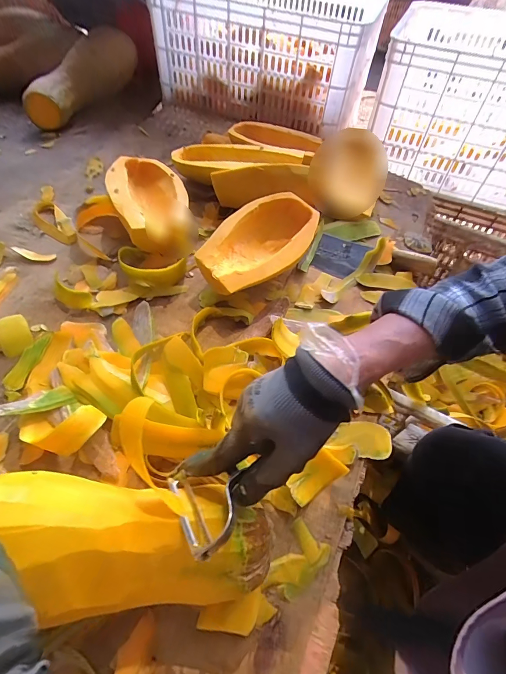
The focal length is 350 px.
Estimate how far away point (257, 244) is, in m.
0.53
